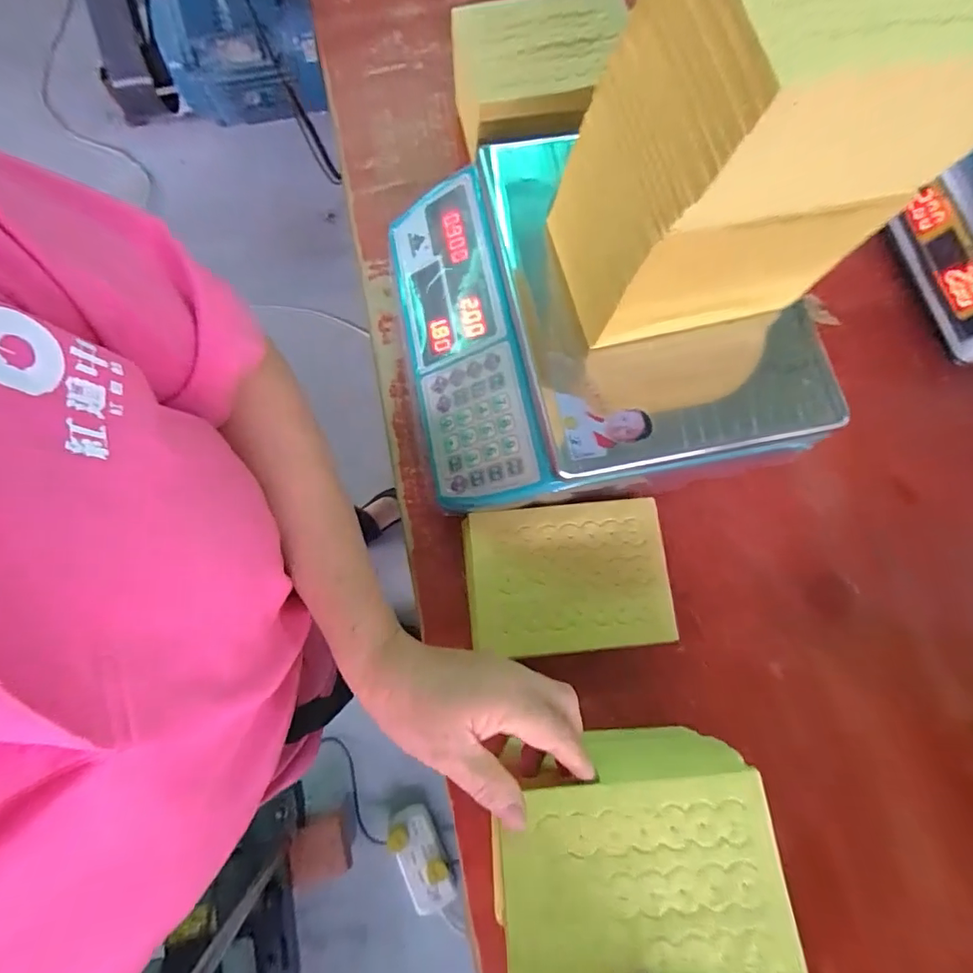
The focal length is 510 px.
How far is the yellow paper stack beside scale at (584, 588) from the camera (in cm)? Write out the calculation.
Edges: (466, 589), (667, 569)
Real size ≈ 17.1 cm
Size in pixels = √((667 − 466)² + (589 − 569)²) = 202 px
Distance = focal length × real size / size in pixels = 510 × 17.1 / 202 = 43.2 cm
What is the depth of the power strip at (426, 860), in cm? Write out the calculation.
Edges: (401, 809), (441, 912)
Real size ≈ 25.1 cm
Size in pixels = √((441 − 401)² + (912 − 809)²) = 110 px
Distance = focal length × real size / size in pixels = 510 × 25.1 / 110 = 116.4 cm
